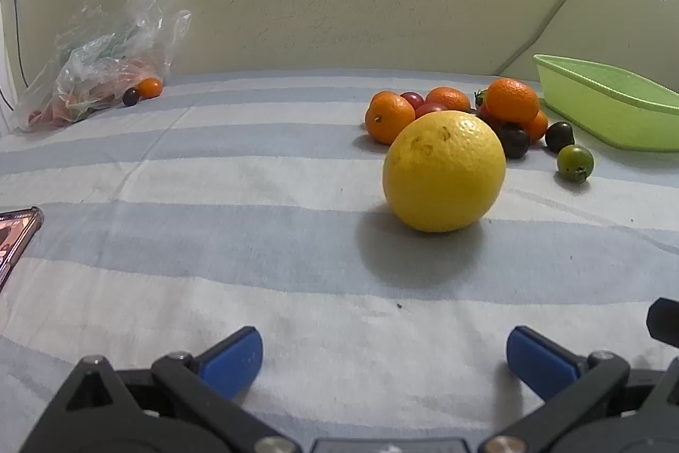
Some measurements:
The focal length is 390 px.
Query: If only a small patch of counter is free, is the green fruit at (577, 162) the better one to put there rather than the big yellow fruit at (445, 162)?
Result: yes
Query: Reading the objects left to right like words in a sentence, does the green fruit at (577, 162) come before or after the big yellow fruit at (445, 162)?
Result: after
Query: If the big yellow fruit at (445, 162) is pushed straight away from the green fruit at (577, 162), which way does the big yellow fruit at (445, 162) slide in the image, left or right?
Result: left
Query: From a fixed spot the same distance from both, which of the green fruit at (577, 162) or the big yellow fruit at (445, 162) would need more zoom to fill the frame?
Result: the green fruit
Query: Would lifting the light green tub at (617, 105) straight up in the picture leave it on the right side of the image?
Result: yes
